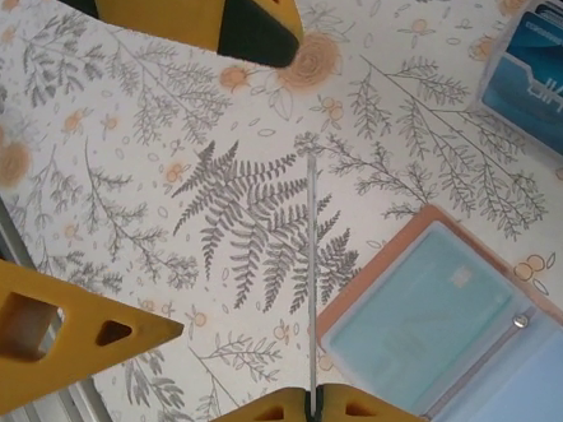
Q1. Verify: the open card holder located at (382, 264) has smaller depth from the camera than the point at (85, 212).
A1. yes

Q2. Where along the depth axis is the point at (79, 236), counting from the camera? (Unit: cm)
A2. roughly 38.5 centimeters

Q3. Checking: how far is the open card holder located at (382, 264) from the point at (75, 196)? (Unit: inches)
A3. roughly 9.8 inches

